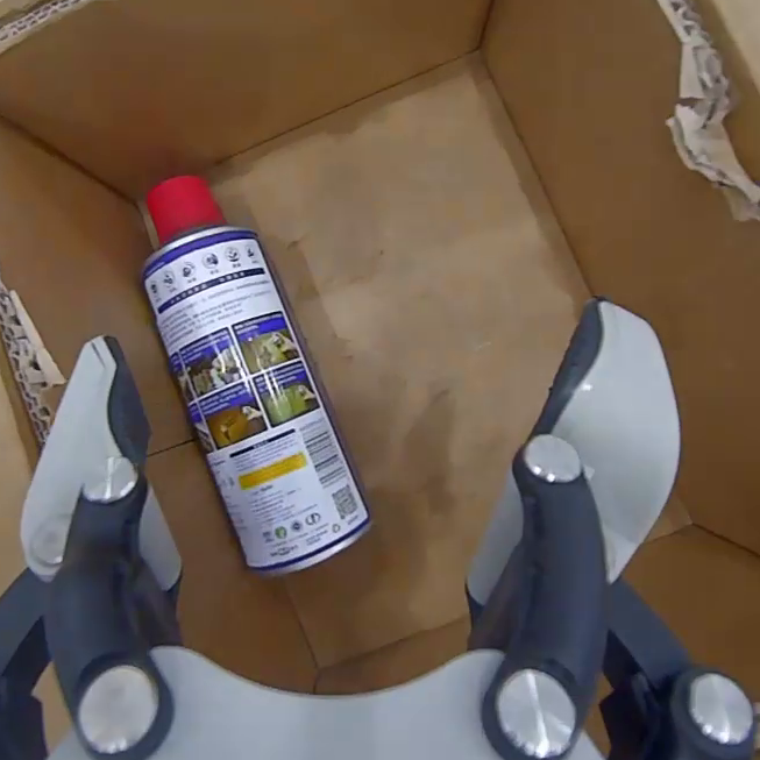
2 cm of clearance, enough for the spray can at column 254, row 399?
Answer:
no
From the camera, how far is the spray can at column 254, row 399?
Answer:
24.7 cm
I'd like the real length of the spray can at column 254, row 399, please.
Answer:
19.4 cm
